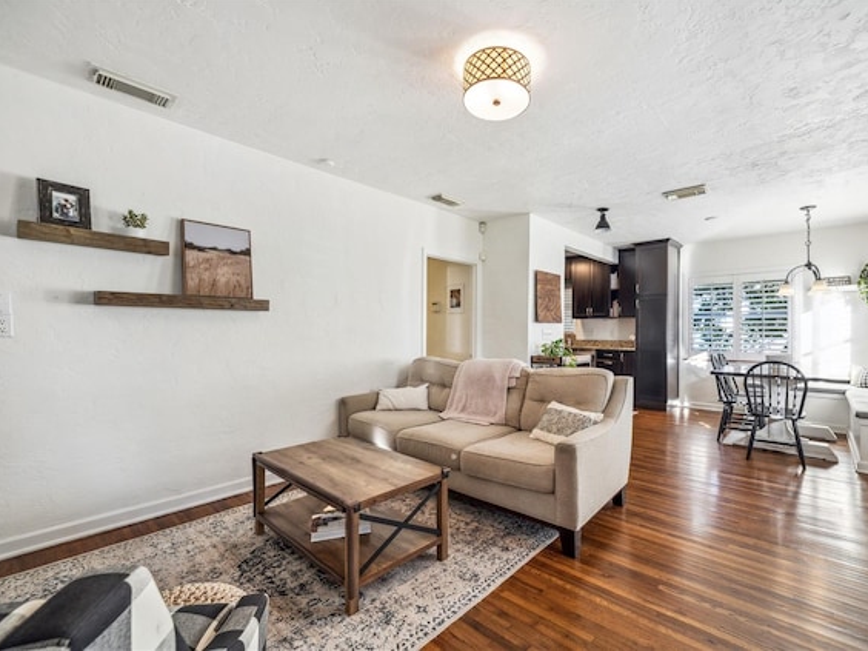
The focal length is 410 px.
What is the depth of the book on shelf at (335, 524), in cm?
214.3
